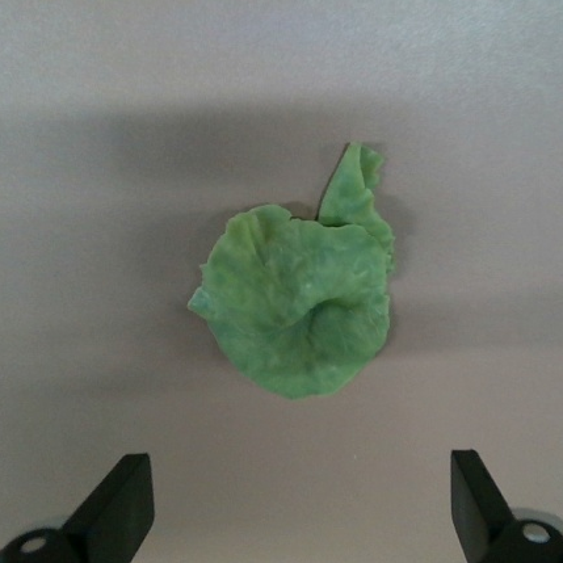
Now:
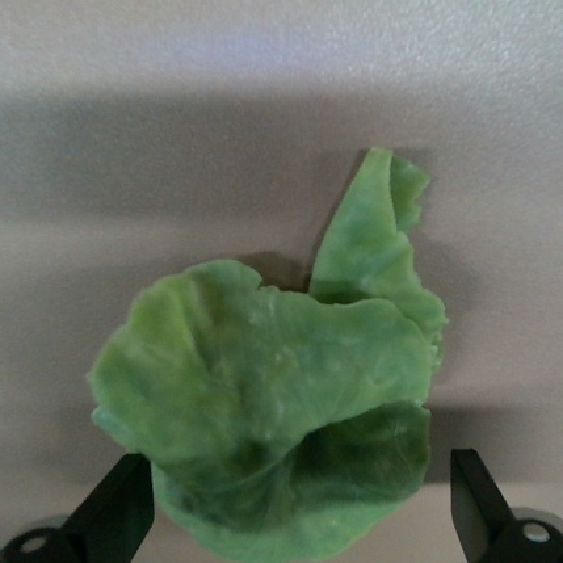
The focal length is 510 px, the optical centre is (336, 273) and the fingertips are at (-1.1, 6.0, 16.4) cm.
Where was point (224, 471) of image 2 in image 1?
[271, 321]
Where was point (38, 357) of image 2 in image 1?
[153, 267]
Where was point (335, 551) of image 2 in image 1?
[334, 389]
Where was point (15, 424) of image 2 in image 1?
[136, 308]
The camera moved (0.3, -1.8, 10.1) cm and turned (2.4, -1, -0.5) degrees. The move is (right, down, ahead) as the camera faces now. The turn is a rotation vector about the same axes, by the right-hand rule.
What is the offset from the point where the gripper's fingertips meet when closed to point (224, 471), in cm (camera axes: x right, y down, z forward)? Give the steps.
Same point in image 1: (271, 321)
Lens distortion: small
Without the rotation = (271, 321) rotated by (-2.4, 1, 0.5) degrees = (279, 342)
Shift in y = 342 − 471 = -129 px
Pixels from centre = 342 − 273 = 69 px
Depth = (focal length × move down − pixels from centre × move ahead) ÷ shift = (510 × (-1.8) − 69 × 10.1) ÷ (-129) = (-918 − 696.9) ÷ (-129) = -1614.9 ÷ (-129) = 12.5 cm
Right of the camera = (x − centre x) × depth ÷ focal length = (224 − 336) × 12.5 ÷ 510 = -2.7 cm
Down from the camera = (y − centre y) × depth ÷ focal length = (471 − 273) × 12.5 ÷ 510 = 4.9 cm
Offset = (right, down, depth) − fingertips = (-2.7, 4.9, 12.5) − (-1.1, 6.0, 16.4) = (-1.6, -1.1, -3.9) cm
Between the fingers? maybe
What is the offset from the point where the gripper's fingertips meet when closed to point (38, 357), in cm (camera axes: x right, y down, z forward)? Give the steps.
Same point in image 1: (153, 267)
Lens distortion: small
Without the rotation = (153, 267) rotated by (-2.4, 1, 0.5) degrees = (163, 287)
Shift in x = 163 − 38 = 125 px
Pixels from centre = 163 − 336 = -173 px
Depth = (focal length × move right − pixels from centre × move ahead) ÷ shift = (510 × 0.3 − (-173) × 10.1) ÷ 125 = (153 − (-1747.3)) ÷ 125 = 1900.3 ÷ 125 = 15.2 cm
Right of the camera = (x − centre x) × depth ÷ focal length = (38 − 336) × 15.2 ÷ 510 = -8.9 cm
Down from the camera = (y − centre y) × depth ÷ focal length = (357 − 273) × 15.2 ÷ 510 = 2.5 cm
Offset = (right, down, depth) − fingertips = (-8.9, 2.5, 15.2) − (-1.1, 6.0, 16.4) = (-7.8, -3.5, -1.2) cm
Between the fingers? no
